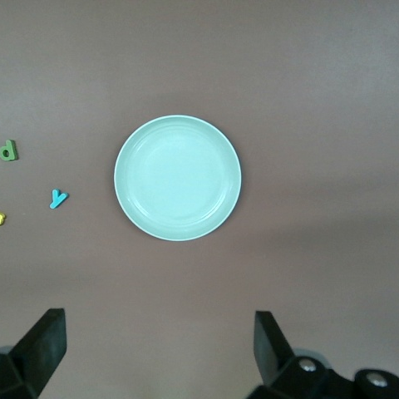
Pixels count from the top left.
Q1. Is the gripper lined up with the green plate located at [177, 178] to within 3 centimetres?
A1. no

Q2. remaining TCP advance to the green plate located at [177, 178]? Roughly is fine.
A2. Approx. 37 centimetres.

